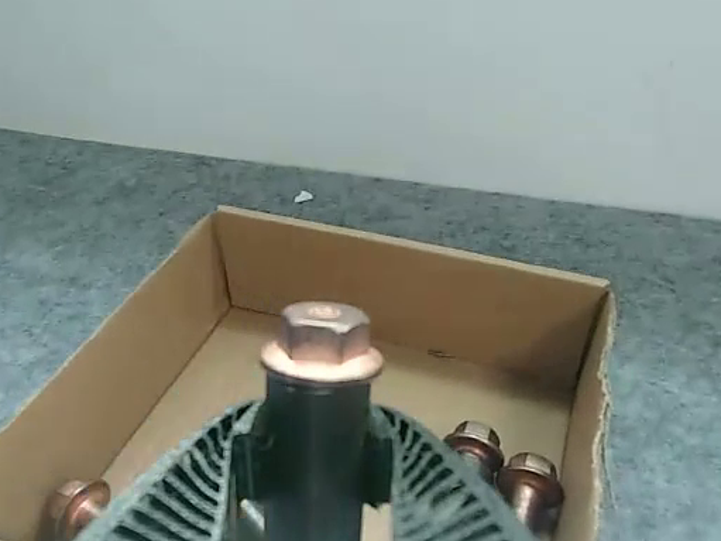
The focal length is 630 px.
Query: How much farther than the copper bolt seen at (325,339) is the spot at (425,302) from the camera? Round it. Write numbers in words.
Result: Six inches.
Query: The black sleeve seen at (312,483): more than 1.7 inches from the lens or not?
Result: Yes.
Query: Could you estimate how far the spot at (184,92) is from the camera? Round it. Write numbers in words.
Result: Fifteen inches.
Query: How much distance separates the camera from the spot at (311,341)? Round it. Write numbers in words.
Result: Four inches.
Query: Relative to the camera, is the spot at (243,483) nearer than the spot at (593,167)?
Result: Yes.
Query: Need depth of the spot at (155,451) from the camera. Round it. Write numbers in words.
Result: Nine inches.
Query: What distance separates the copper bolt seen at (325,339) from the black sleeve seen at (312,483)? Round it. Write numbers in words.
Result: One inch.
